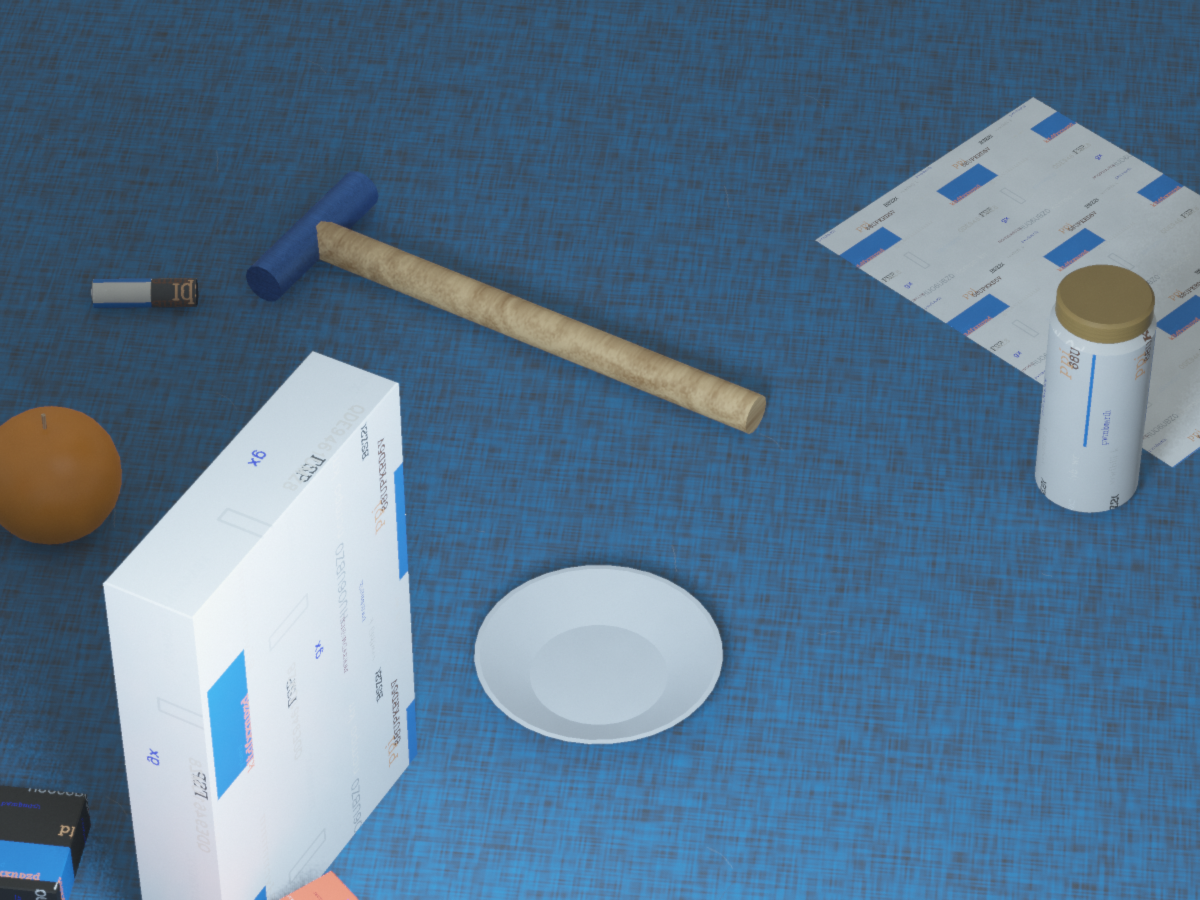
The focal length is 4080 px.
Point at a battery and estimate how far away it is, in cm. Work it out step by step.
Position in the image: (144, 293)
Edges: (91, 293), (197, 293)
Size in the image = 197 − 91 = 106 px
Actual size ≈ 6.6 cm
Depth = focal length × actual size / size in the image = 4080 × 6.6 / 106 = 254.0 cm
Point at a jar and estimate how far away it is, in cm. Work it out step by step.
Position in the image: (1096, 388)
Edges: (1044, 382), (1147, 394)
Size in the image = √((1147 − 1044)² + (394 − 382)²) = 104 px
Actual size ≈ 5.9 cm
Depth = focal length × actual size / size in the image = 4080 × 5.9 / 104 = 231.5 cm
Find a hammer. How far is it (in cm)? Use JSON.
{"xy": [486, 306], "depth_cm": 253.2}
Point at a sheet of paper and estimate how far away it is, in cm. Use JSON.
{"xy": [1035, 229], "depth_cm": 261.7}
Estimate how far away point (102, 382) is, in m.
2.51
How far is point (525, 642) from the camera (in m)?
2.34
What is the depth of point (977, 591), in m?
2.38
